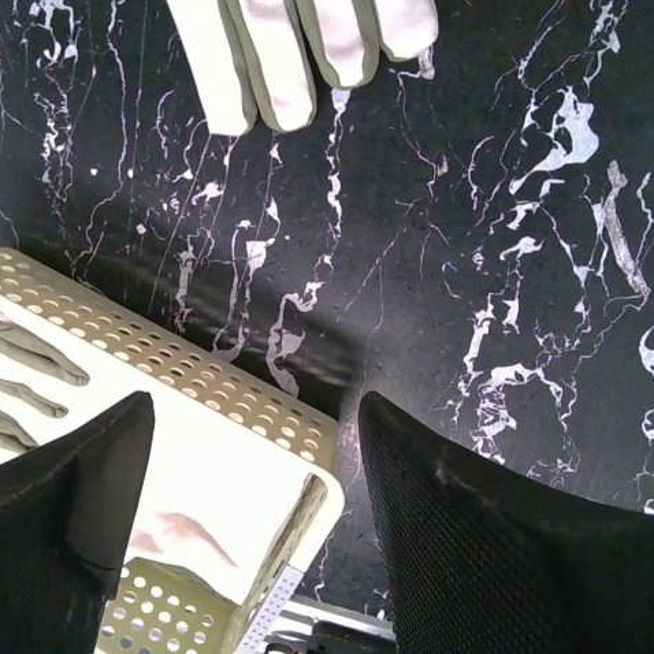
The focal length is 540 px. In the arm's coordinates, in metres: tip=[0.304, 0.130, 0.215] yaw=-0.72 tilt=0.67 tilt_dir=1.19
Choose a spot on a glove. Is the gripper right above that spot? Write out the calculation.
Glove: pixel (241, 41)
Going straight down, the gripper lands at: (342, 290)
Offset right in the picture ≈ -0.061 m
Offset up in the picture ≈ 0.142 m
Picture right, in the arm's axes = (cos(yaw), sin(yaw)) = (cos(-0.72), sin(-0.72)) = (0.752, -0.659)
Picture up, in the arm's axes = (-sin(yaw), cos(yaw)) = (0.659, 0.752)
Move = offset right × picture right + offset up × picture up = -0.061 × (0.752, -0.659) + 0.142 × (0.659, 0.752) = (0.048, 0.147) m
Target = tip + move = (0.304, 0.130) + (0.048, 0.147) = (0.352, 0.277) m
Length of the move = √(0.048² + 0.147²) = 0.155 m
Lined up (within 0.02 m)? 0.155 ≥ 0.02, so no
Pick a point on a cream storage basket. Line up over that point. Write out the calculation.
Cream storage basket: pixel (164, 609)
Going straight down, the gripper lands at: (342, 290)
Offset right in the picture ≈ -0.118 m
Offset up in the picture ≈ -0.242 m
Picture right, in the arm's axes = (cos(yaw), sin(yaw)) = (cos(-0.72), sin(-0.72)) = (0.752, -0.659)
Picture up, in the arm's axes = (-sin(yaw), cos(yaw)) = (0.659, 0.752)
Move = offset right × picture right + offset up × picture up = -0.118 × (0.752, -0.659) + (-0.242) × (0.659, 0.752) = (-0.248, -0.104) m
Target = tip + move = (0.304, 0.130) + (-0.248, -0.104) = (0.056, 0.026) m
Length of the move = √((-0.248)² + (-0.104)²) = 0.269 m
Lined up to begin with (within 0.02 m)? 0.269 ≥ 0.02, so no
